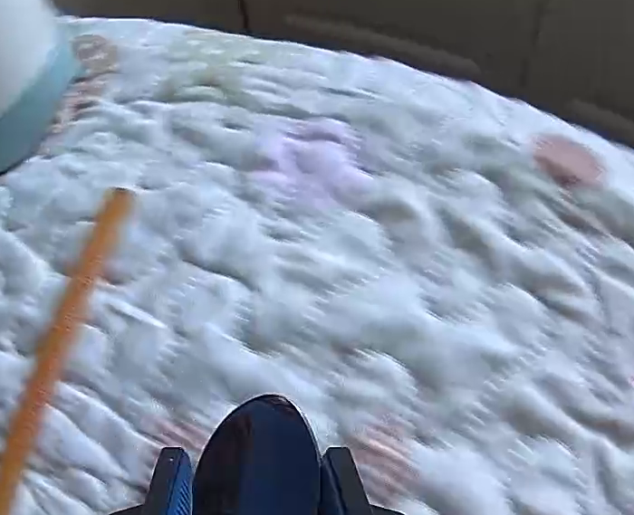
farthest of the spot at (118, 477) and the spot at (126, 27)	spot at (126, 27)
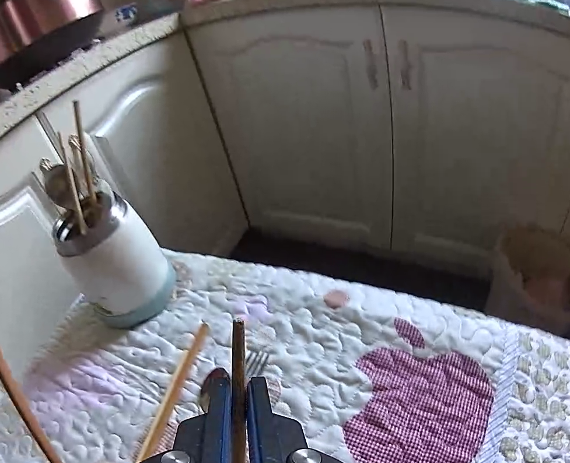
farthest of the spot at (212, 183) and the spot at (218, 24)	spot at (212, 183)
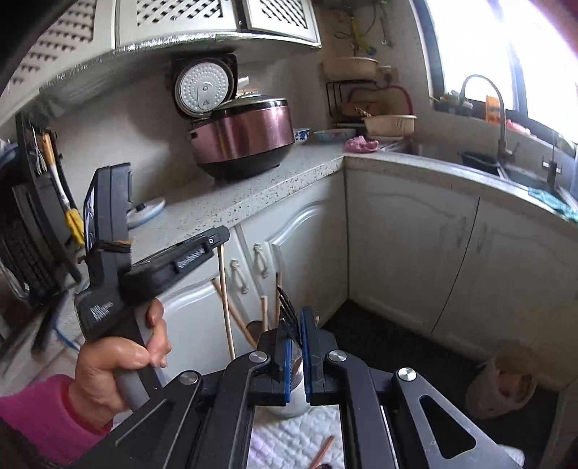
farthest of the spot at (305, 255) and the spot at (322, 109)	spot at (322, 109)
